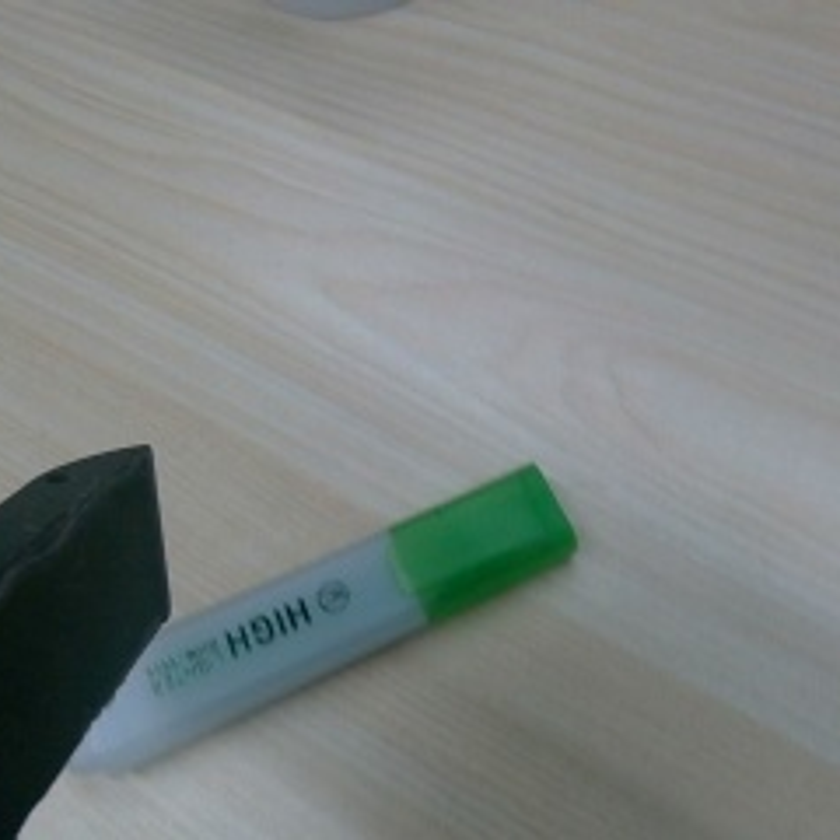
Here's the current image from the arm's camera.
How do I get the marker at pixel (x=232, y=656) to the location of the bright green cap at pixel (x=484, y=540)? Answer in camera directions: left/right, up/down, forward/back. Answer in cm.
right: 5.5, up: 2.3 and forward: 1.2
is a 5.1 cm opening between the fingers wide enough for the bright green cap at pixel (x=484, y=540)? Yes or no?
yes
